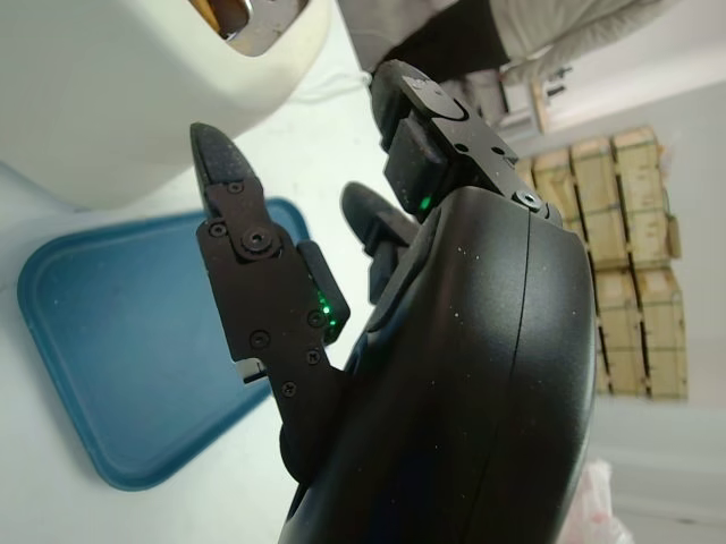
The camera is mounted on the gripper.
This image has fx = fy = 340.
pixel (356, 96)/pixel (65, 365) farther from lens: pixel (356, 96)
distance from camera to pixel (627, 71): 2.53 m
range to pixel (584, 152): 2.68 m
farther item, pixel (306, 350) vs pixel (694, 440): pixel (694, 440)
